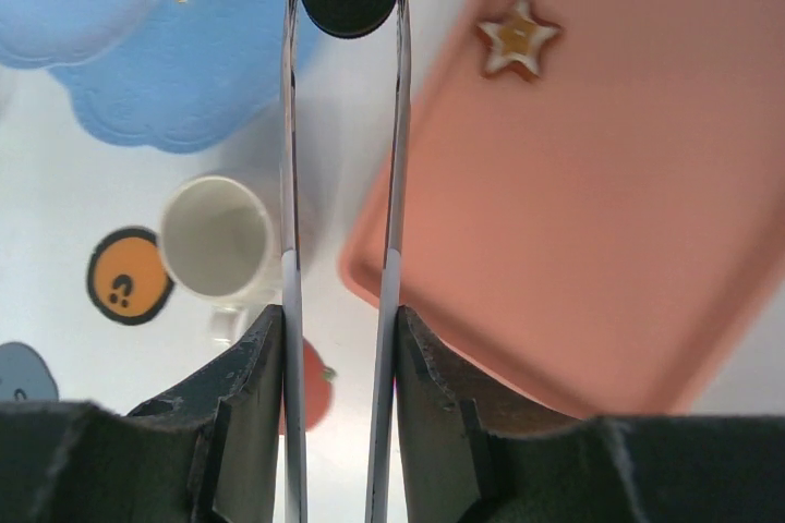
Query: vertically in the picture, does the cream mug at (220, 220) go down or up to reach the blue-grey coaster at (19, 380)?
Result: down
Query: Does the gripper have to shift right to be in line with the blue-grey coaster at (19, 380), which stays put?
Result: no
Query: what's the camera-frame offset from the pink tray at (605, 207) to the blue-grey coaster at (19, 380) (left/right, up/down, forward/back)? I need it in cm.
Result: left by 47.5 cm, then down by 14.7 cm, then forward by 14.7 cm
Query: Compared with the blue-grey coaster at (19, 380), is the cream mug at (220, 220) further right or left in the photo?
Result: right
